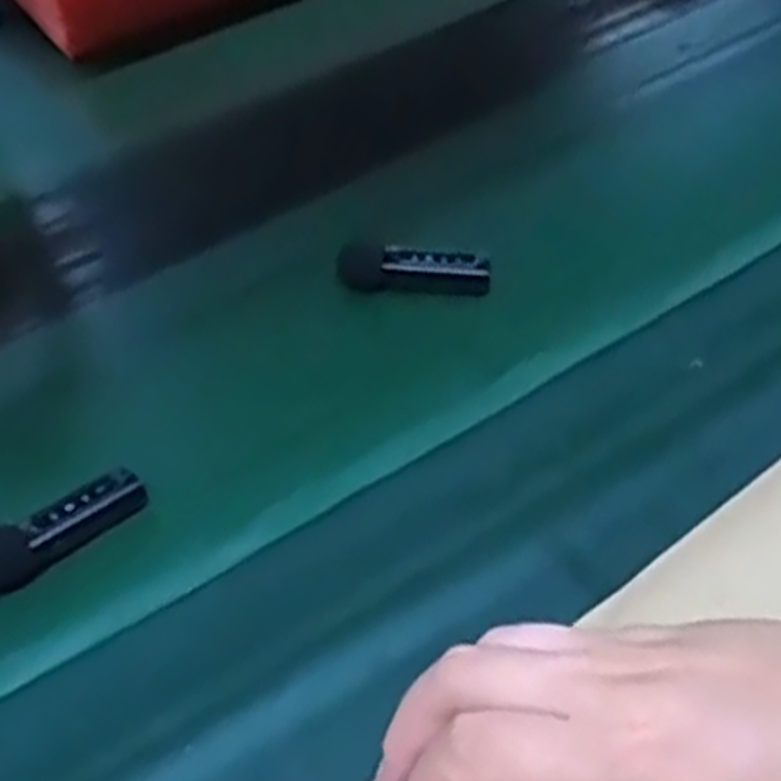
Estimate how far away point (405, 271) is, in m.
0.475
